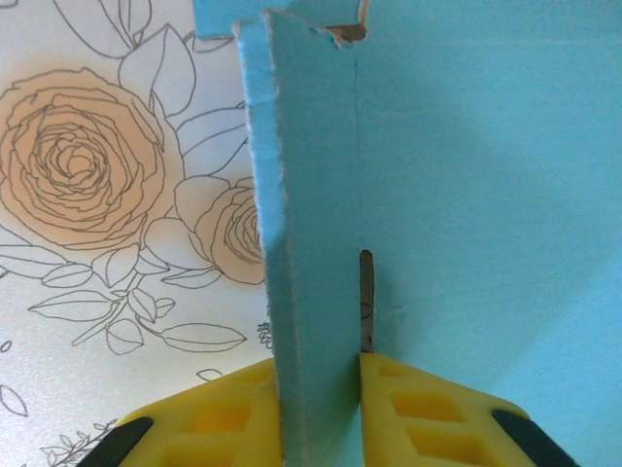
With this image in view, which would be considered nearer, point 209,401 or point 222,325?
point 209,401

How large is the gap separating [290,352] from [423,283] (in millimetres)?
44

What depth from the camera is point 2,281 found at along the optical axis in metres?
0.085

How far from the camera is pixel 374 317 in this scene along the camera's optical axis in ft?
0.326

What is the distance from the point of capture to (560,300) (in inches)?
4.18

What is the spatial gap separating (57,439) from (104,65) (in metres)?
0.092

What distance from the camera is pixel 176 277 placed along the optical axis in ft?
0.300

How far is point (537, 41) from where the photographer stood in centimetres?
8.8

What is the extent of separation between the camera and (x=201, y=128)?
8.4 centimetres

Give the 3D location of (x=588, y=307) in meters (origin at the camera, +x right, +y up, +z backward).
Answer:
(0.080, -0.021, -0.109)

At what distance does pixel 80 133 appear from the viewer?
0.080 m

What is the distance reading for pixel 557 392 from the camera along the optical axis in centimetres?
11.7

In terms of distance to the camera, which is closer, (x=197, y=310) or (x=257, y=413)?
(x=257, y=413)

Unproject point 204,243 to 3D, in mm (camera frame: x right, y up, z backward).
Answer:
(-26, -2, -90)

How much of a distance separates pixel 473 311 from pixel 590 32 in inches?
2.91

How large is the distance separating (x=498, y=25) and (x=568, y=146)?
0.115ft

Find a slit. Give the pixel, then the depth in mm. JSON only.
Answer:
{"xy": [366, 302], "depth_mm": 97}
